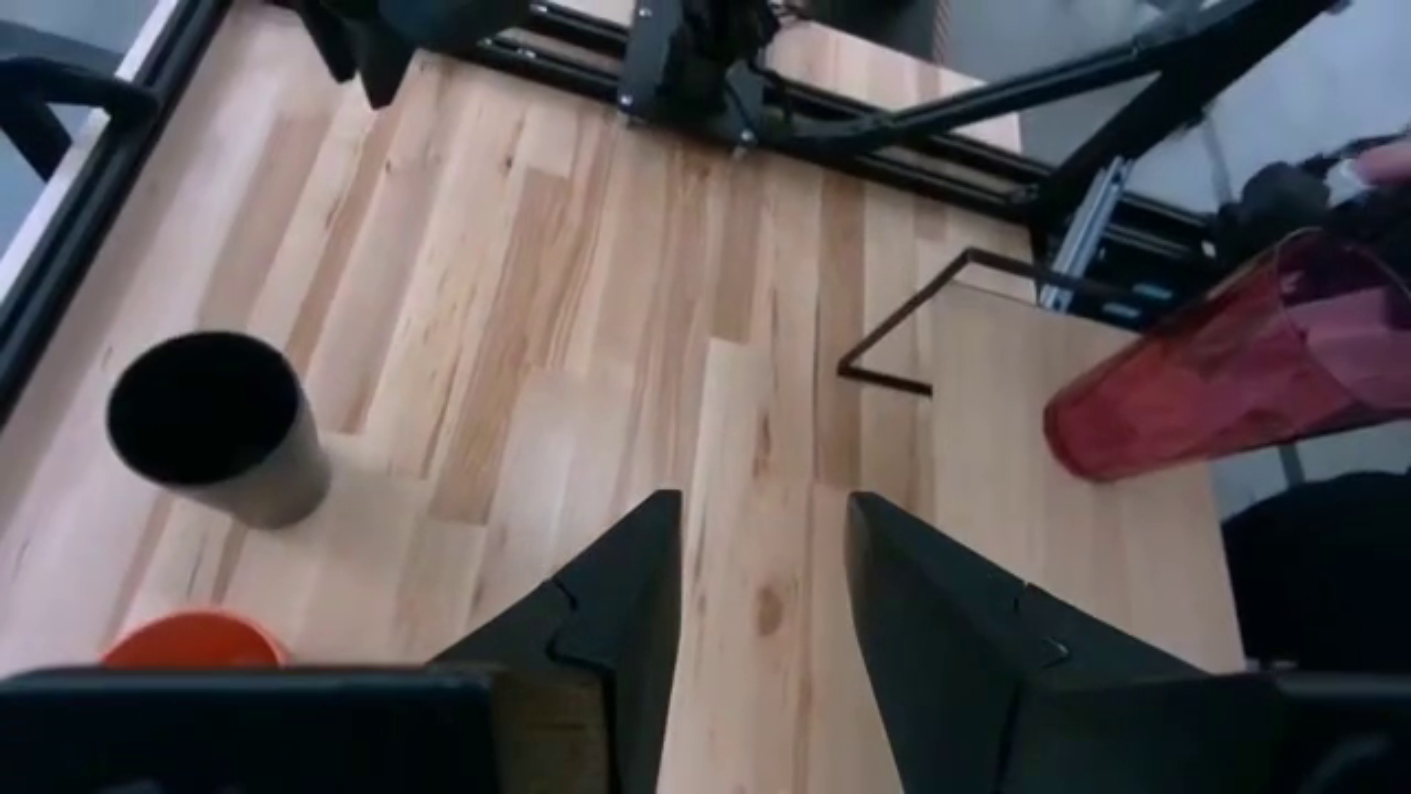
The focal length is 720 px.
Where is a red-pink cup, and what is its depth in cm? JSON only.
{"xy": [1235, 365], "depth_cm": 31.6}
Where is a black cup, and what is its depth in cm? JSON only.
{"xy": [210, 420], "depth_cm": 38.6}
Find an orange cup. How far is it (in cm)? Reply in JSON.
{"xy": [188, 645], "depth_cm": 33.4}
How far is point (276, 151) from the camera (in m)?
0.516
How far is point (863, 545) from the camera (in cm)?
9.6
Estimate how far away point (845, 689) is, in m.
0.492
